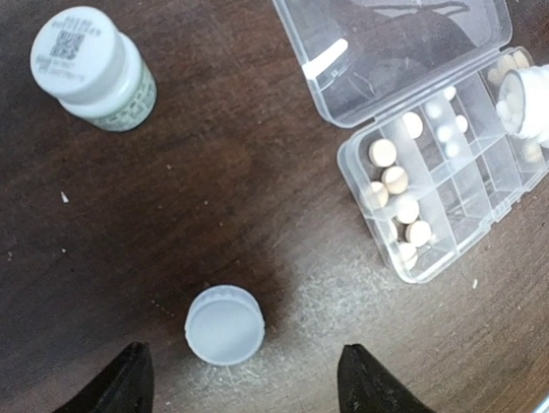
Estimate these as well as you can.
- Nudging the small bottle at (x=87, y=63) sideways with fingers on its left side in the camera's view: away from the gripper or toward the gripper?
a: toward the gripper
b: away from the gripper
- a
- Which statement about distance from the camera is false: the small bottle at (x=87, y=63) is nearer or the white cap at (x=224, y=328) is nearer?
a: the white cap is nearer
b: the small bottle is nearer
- a
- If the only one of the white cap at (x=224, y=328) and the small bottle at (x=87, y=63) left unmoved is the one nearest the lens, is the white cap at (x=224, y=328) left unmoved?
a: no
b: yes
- a
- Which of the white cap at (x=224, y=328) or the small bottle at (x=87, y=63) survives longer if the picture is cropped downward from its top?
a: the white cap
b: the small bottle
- a
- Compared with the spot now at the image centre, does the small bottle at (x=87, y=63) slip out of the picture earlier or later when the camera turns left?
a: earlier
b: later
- b
